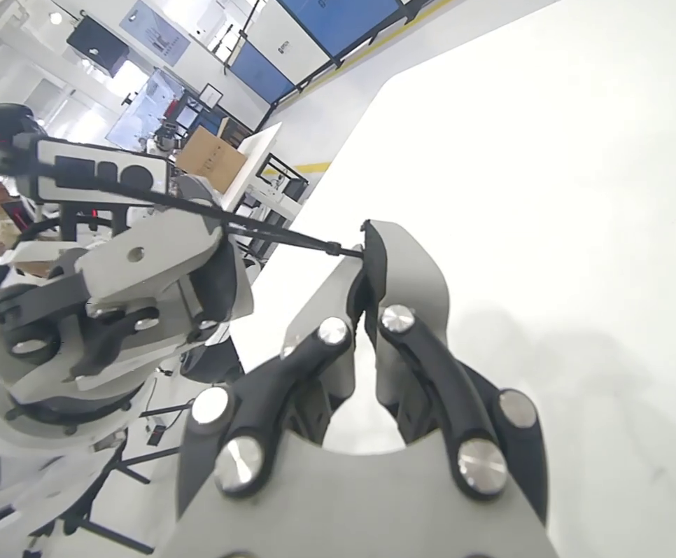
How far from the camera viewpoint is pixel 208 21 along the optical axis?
14.362ft

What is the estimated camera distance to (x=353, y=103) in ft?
8.263

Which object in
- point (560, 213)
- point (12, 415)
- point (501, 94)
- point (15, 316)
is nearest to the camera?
point (15, 316)

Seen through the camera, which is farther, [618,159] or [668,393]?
[618,159]

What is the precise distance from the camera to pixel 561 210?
0.691 ft

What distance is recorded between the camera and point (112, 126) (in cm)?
475.0

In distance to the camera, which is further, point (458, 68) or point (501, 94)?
point (458, 68)

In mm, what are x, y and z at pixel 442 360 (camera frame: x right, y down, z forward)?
(26, 19, 75)

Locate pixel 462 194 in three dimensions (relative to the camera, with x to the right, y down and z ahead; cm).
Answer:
(12.8, -8.5, 29.6)

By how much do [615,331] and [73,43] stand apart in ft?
19.974

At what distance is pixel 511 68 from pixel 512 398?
1.295 ft

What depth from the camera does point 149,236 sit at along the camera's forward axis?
119mm

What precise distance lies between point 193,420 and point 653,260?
0.230 meters

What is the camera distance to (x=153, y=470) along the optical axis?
8.249 feet

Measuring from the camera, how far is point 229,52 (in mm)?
4431

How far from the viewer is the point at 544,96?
0.263 m

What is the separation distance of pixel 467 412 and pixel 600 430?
147 mm
